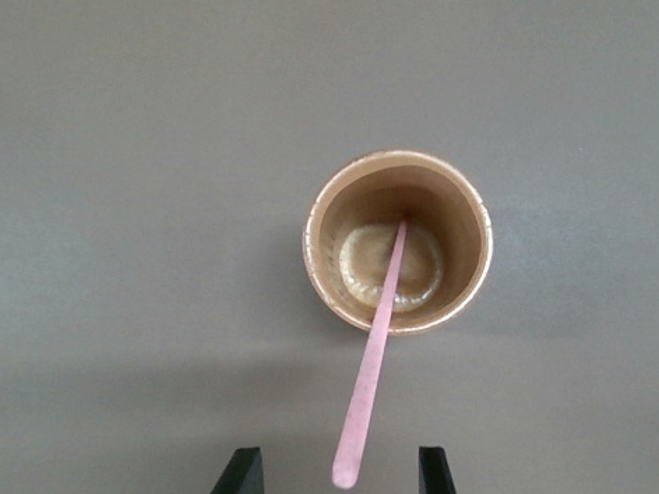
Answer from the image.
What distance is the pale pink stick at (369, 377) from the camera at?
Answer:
189 millimeters.
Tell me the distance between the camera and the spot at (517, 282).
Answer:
344 millimeters.
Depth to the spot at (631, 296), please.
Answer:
335 millimeters.
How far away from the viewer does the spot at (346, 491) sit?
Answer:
341 millimeters.
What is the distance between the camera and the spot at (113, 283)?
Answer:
371 millimeters.
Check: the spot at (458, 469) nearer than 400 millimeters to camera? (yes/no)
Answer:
Yes.
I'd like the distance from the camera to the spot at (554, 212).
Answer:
346 millimeters.
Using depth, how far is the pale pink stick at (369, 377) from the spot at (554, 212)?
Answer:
217 millimeters.
